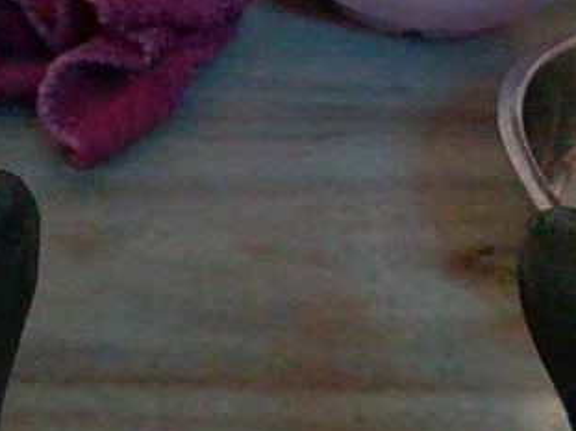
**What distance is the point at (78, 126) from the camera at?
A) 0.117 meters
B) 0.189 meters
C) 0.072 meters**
B) 0.189 meters

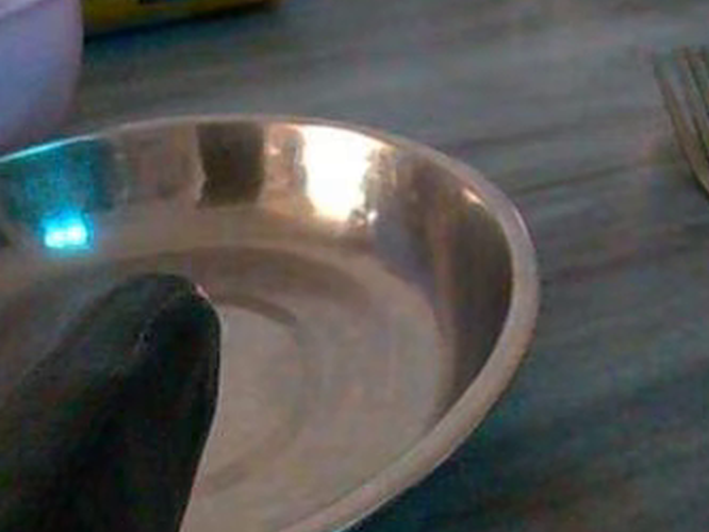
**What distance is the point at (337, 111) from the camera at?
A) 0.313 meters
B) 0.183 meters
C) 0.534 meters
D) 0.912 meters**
A) 0.313 meters

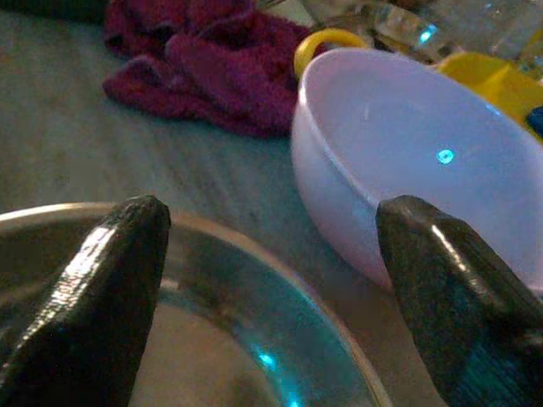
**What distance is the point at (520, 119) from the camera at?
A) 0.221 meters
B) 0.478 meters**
A) 0.221 meters

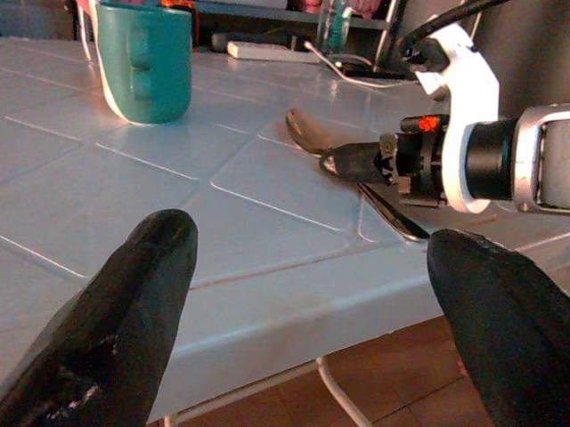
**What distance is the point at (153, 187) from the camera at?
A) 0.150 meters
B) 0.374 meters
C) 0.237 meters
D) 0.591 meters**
C) 0.237 meters

